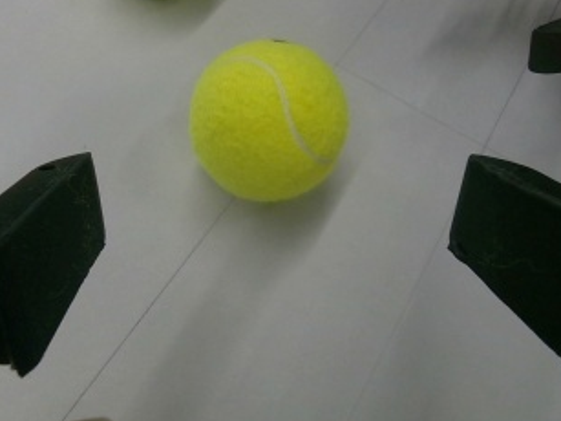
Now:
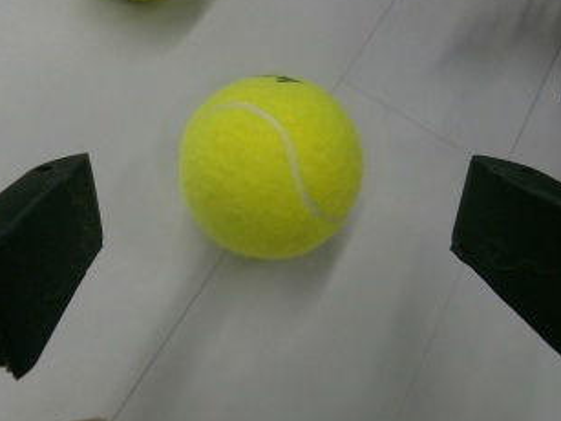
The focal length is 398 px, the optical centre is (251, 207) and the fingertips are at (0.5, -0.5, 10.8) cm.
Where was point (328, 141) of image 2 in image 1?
[314, 87]
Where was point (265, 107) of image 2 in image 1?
[262, 58]
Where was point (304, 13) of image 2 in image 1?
[305, 9]
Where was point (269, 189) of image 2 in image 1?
[264, 123]
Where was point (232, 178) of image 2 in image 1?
[233, 115]
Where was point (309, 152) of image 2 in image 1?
[298, 94]
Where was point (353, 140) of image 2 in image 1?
[338, 91]
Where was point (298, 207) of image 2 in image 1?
[289, 141]
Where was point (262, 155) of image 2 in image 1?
[258, 94]
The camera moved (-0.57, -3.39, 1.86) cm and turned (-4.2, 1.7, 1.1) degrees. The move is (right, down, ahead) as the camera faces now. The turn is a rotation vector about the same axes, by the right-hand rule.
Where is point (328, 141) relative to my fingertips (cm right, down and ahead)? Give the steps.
Same point in image 1: (314, 87)
Lens distortion: small
With the camera's turn undone = (314, 87) rotated by (4.2, -1.7, -1.1) degrees = (301, 54)
Disparity in y = 54 - 141 = -87 px
Pixels from centre = 54 - 207 = -153 px
Depth = (focal length * move down - pixels from centre * move ahead) / disparity = (398 * (-3.39) - (-153) * 1.86) / (-87) = (-1349.22 - (-284.58)) / (-87) = -1064.64 / (-87) = 12.2 cm
Right of the camera = (x - centre x) * depth / focal length = (328 - 251) * 12.2 / 398 = 2.4 cm
Down from the camera = (y - centre y) * depth / focal length = (141 - 207) * 12.2 / 398 = -2.0 cm
From the fingertips = (right, down, depth) - fingertips = (2.4, -2.0, 12.2) - (0.5, -0.5, 10.8) = (1.9, -1.5, 1.4) cm
Between the fingers? no
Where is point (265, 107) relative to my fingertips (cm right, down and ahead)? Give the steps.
Same point in image 1: (262, 58)
Lens distortion: small
With the camera's turn undone = (262, 58) rotated by (4.2, -1.7, -1.1) degrees = (247, 24)
Disparity in y = 24 - 107 = -83 px
Pixels from centre = 24 - 207 = -183 px
Depth = (focal length * move down - pixels from centre * move ahead) / disparity = (398 * (-3.39) - (-183) * 1.86) / (-83) = (-1349.22 - (-340.38)) / (-83) = -1008.84 / (-83) = 12.2 cm
Right of the camera = (x - centre x) * depth / focal length = (265 - 251) * 12.2 / 398 = 0.4 cm
Down from the camera = (y - centre y) * depth / focal length = (107 - 207) * 12.2 / 398 = -3.1 cm
From the fingertips = (right, down, depth) - fingertips = (0.4, -3.1, 12.2) - (0.5, -0.5, 10.8) = (-0.1, -2.6, 1.4) cm
Between the fingers? no
